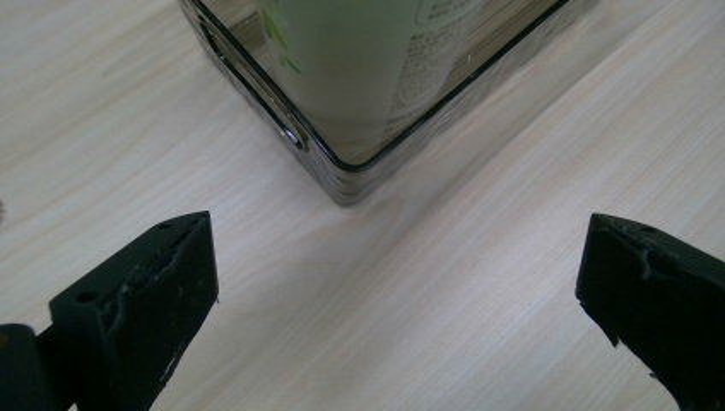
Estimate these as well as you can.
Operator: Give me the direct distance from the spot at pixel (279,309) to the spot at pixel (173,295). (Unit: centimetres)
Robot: Just about 14.4 cm.
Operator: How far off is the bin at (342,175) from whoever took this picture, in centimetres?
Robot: Estimated at 16.1 cm.
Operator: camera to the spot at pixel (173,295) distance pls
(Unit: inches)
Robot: Looks like 2.8 in.
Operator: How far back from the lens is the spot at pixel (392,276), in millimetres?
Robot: 217 mm, roughly.
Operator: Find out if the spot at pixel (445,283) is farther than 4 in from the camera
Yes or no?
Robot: yes
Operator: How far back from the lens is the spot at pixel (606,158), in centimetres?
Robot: 24.5 cm.
